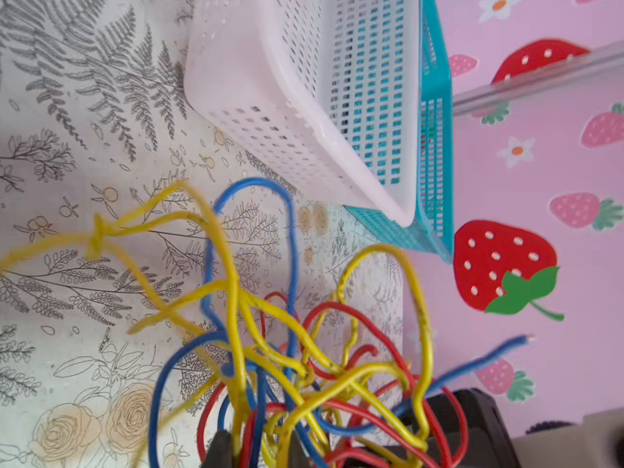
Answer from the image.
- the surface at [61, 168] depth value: 15.2 cm
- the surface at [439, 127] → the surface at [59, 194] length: 64.1 cm
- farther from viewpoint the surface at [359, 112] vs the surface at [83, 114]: The surface at [359, 112]
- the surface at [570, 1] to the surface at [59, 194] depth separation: 46.5 cm
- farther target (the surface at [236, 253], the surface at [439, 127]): The surface at [439, 127]
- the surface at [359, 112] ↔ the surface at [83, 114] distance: 30.4 cm
